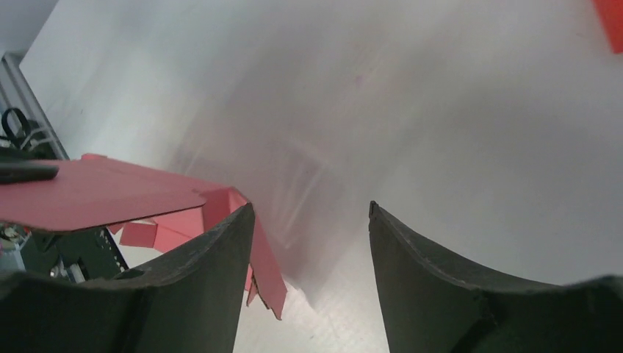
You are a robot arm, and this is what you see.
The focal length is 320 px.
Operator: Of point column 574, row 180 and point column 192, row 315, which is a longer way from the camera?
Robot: point column 574, row 180
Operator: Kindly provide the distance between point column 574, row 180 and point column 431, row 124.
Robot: 0.080 metres
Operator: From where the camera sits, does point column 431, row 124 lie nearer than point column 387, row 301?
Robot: no
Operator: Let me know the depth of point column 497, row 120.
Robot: 0.186 metres
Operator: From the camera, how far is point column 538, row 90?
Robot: 0.180 metres
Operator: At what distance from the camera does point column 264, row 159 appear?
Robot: 0.254 metres
